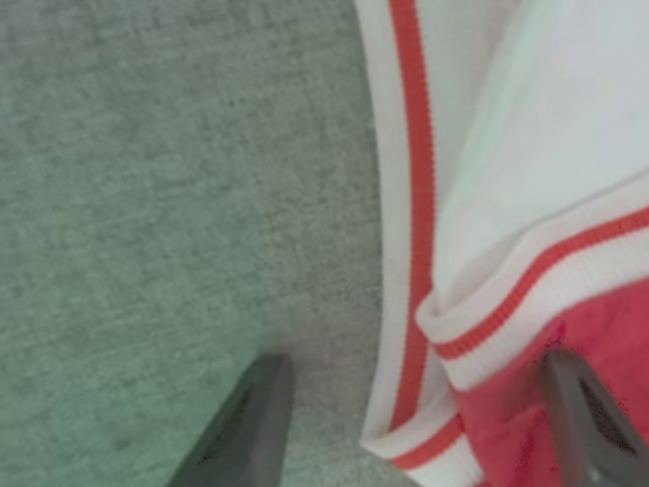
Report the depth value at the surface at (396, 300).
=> Approximately 10.4 cm.
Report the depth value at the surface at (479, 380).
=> Approximately 10.3 cm.
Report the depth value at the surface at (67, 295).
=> Approximately 10.8 cm.
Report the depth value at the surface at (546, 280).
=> Approximately 9.9 cm.
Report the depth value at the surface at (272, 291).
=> Approximately 11.0 cm.
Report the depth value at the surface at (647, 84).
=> Approximately 8.8 cm.
